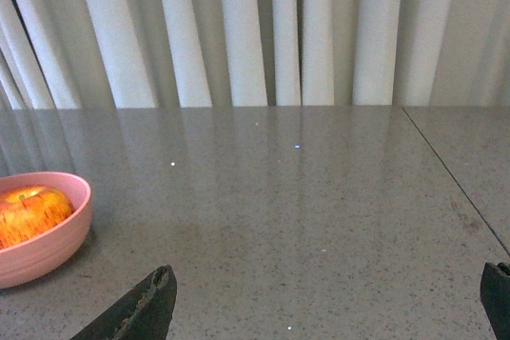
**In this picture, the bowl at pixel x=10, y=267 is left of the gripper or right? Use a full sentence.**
The bowl at pixel x=10, y=267 is positioned to the gripper's left.

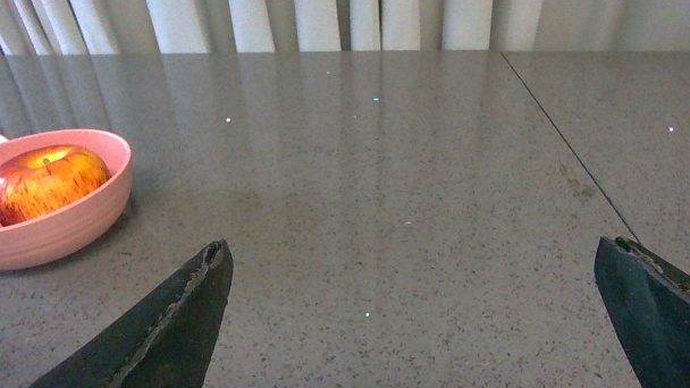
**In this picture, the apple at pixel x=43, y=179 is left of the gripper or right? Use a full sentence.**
The apple at pixel x=43, y=179 is positioned to the gripper's left.

